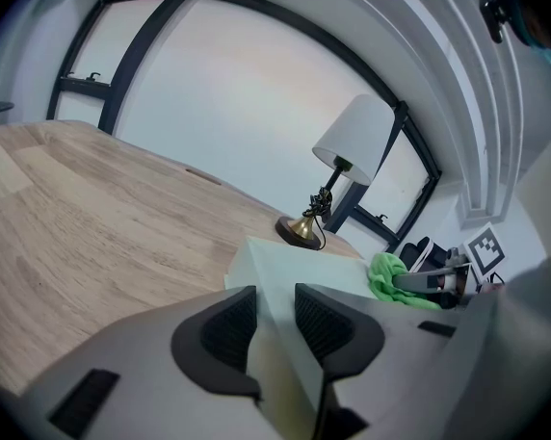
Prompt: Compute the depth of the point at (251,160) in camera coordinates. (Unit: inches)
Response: 30.4 inches

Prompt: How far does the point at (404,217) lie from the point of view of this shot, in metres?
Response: 1.141 metres

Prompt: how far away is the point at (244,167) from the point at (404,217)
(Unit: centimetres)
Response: 149.1 centimetres

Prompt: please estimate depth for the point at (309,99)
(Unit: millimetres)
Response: 662 millimetres

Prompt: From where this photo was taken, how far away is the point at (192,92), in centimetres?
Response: 55.7 centimetres

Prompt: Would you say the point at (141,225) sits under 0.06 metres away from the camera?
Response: no

